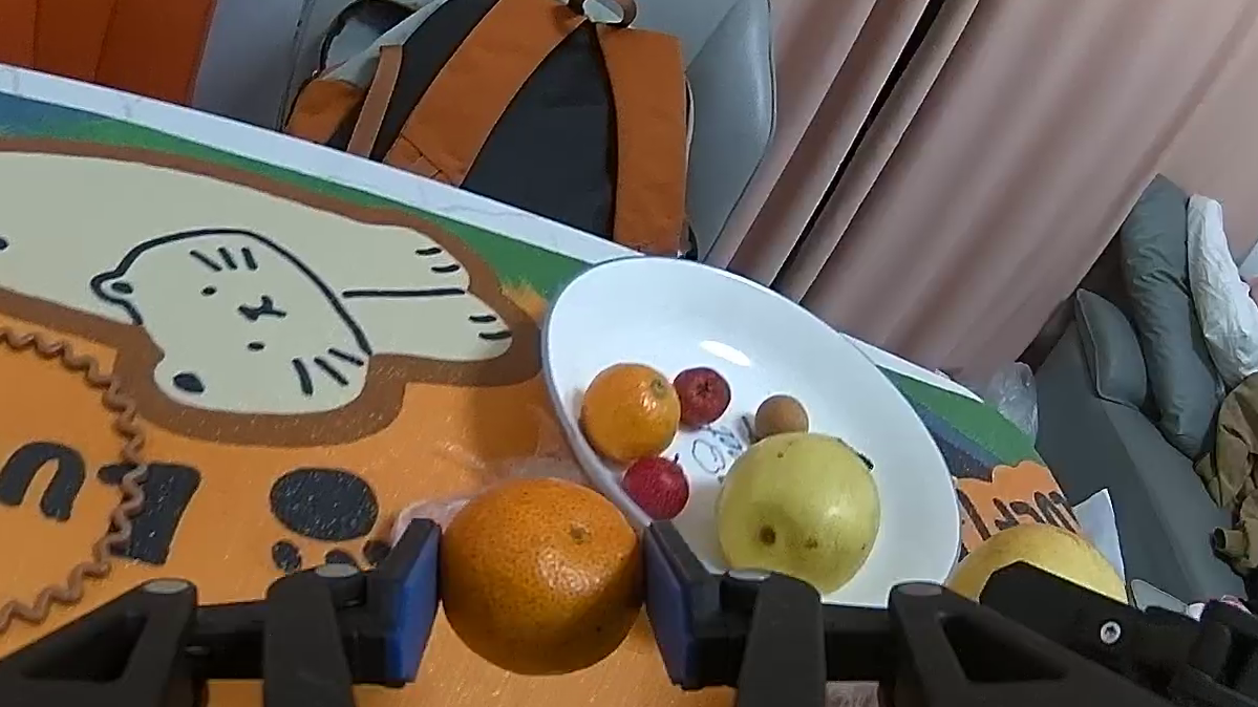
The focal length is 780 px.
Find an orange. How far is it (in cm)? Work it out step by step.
Position in the image: (539, 555)
Edge pixels: (541, 479), (541, 673)
Span in the image = 673 - 479 = 194 px
Real span ≈ 3.5 cm
Depth = focal length · real span / span in the image = 780 · 3.5 / 194 = 14.1 cm
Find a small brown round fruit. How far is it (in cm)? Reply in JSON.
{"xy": [784, 408], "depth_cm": 34.8}
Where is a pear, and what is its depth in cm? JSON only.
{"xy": [795, 504], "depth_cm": 24.9}
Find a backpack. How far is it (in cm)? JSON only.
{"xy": [498, 91], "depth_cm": 63.9}
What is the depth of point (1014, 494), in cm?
42.4
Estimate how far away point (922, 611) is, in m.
0.089
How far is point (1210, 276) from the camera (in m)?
1.473
